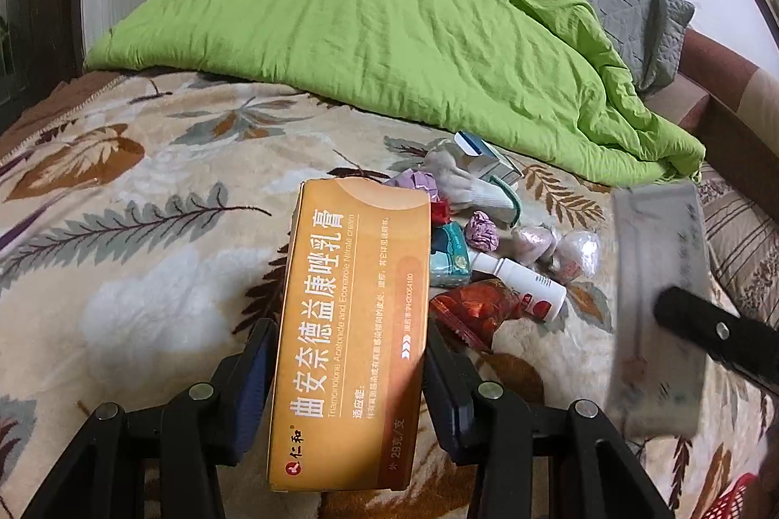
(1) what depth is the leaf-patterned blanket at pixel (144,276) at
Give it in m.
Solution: 0.189 meters
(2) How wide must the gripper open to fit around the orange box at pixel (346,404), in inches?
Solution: 1.8 inches
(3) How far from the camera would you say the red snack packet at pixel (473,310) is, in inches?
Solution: 7.5 inches
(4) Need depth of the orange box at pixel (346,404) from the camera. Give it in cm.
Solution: 9.1 centimeters
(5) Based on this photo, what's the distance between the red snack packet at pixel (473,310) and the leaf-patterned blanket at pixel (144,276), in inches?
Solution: 8.3 inches
